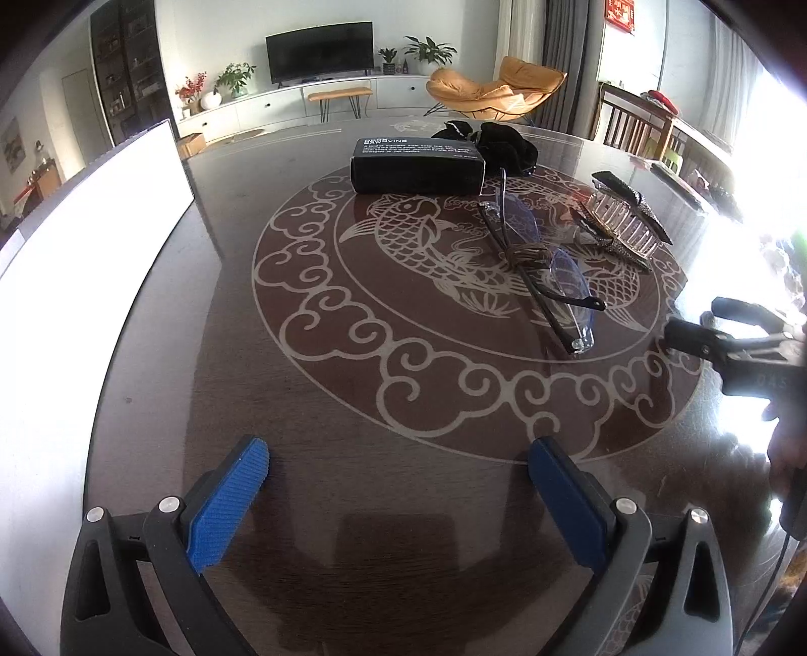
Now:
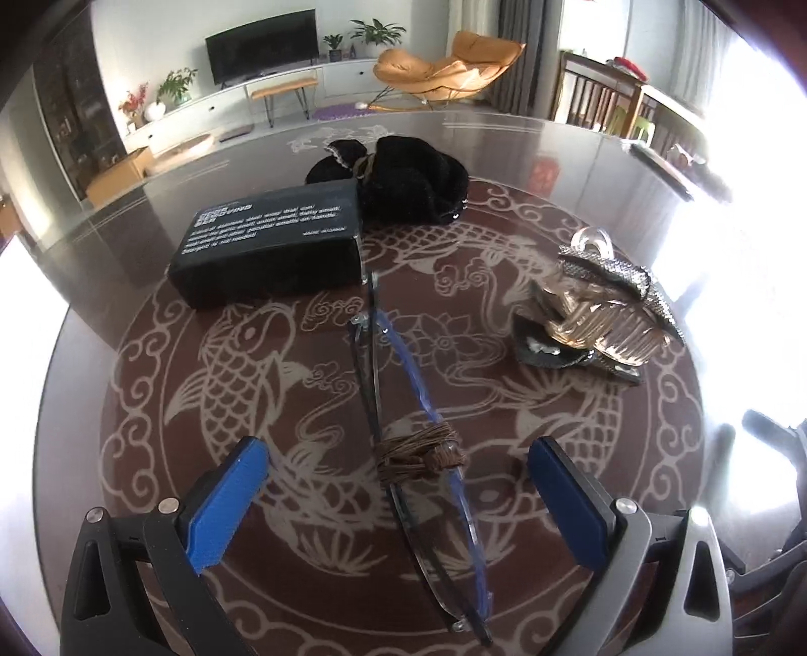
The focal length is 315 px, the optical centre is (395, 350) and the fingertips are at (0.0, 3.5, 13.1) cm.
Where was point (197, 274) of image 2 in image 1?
[374, 166]
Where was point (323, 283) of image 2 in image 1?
[455, 189]
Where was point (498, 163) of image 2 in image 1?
[547, 159]
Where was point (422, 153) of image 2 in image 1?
[511, 135]
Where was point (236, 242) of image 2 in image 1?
[405, 152]
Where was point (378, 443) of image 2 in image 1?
[508, 249]
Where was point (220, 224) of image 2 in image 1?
[387, 145]
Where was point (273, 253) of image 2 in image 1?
[433, 162]
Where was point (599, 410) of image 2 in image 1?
[625, 274]
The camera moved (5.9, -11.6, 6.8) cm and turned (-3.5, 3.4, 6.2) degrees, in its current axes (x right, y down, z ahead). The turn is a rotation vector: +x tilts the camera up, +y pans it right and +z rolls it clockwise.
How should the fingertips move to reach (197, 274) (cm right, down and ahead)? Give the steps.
Same point in image 1: (374, 166)
Lens distortion: too large to triangulate
Estimated depth ≈ 13.7 cm
Right of the camera ≈ -10.3 cm
Down from the camera ≈ -4.0 cm
From the fingertips = (right, down, depth) - fingertips = (-10.3, -4.0, 13.7) - (0.0, 3.5, 13.1) = (-10.3, -7.5, 0.6) cm
Between the fingers? no
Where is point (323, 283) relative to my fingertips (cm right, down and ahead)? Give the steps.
Same point in image 1: (455, 189)
Lens distortion: too large to triangulate
Estimated depth ≈ 15.7 cm
Right of the camera ≈ -3.8 cm
Down from the camera ≈ -3.5 cm
From the fingertips = (right, down, depth) - fingertips = (-3.8, -3.5, 15.7) - (0.0, 3.5, 13.1) = (-3.8, -7.0, 2.6) cm
Between the fingers? no
